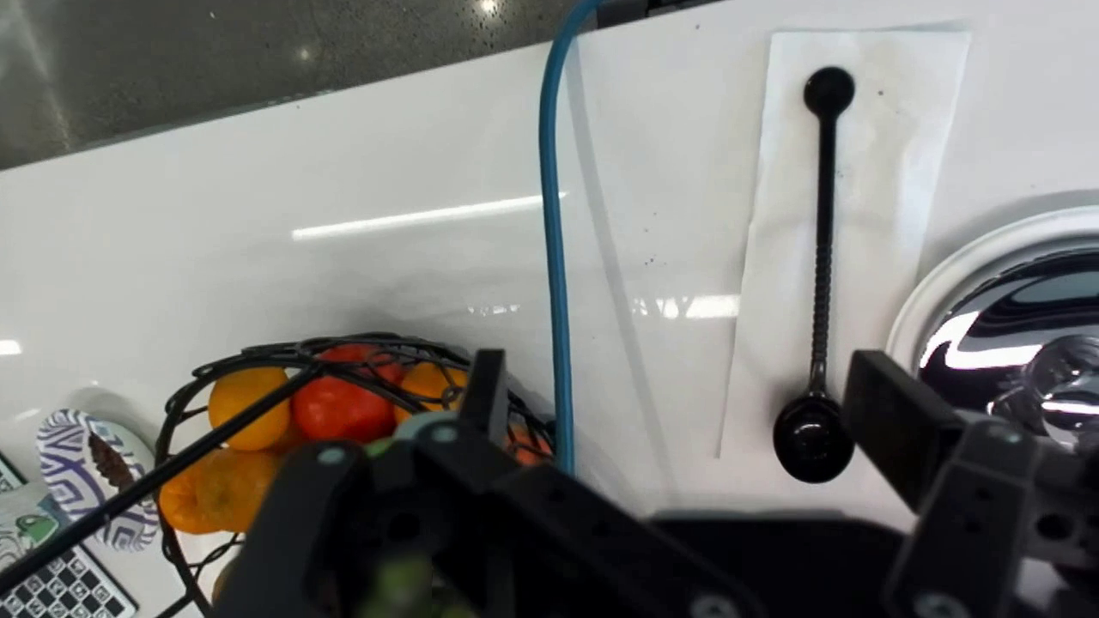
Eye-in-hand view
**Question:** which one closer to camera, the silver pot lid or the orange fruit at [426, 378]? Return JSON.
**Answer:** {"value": "silver pot lid"}

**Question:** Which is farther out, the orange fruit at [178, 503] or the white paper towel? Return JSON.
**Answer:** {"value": "orange fruit"}

